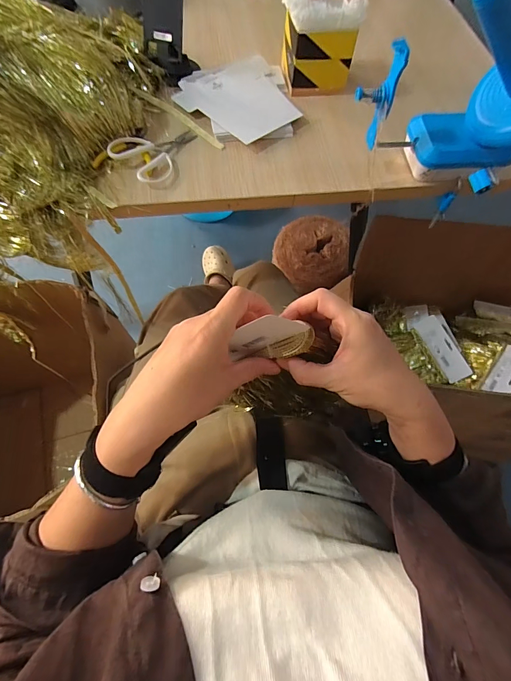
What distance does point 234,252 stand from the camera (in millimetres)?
1491

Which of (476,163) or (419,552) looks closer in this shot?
(419,552)

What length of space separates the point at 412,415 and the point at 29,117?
60.0 centimetres

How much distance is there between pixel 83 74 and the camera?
49.3 cm

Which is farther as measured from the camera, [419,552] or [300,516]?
[300,516]

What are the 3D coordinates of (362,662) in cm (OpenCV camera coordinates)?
(5.7, 17.2, 18.2)

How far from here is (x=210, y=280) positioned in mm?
1175

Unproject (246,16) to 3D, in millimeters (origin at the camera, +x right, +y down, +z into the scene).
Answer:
(-20, -697, 734)

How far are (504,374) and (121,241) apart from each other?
1248 millimetres

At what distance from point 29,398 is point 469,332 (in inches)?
52.40

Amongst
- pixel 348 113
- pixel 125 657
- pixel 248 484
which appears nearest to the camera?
pixel 125 657

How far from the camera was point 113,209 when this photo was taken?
19.49 inches

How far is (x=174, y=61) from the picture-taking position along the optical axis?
1.956ft

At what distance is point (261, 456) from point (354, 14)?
66.6 cm

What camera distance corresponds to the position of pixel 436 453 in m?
0.299

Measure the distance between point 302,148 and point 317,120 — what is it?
8.5cm

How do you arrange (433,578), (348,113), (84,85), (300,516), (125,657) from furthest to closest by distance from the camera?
(348,113), (84,85), (300,516), (433,578), (125,657)

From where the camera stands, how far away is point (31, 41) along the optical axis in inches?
18.88

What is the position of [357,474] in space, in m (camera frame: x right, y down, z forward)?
(0.097, 0.127, 0.322)

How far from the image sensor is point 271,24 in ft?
2.338

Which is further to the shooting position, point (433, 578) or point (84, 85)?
point (84, 85)

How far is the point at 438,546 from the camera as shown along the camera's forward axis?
0.209 meters

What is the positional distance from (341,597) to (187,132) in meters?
0.640
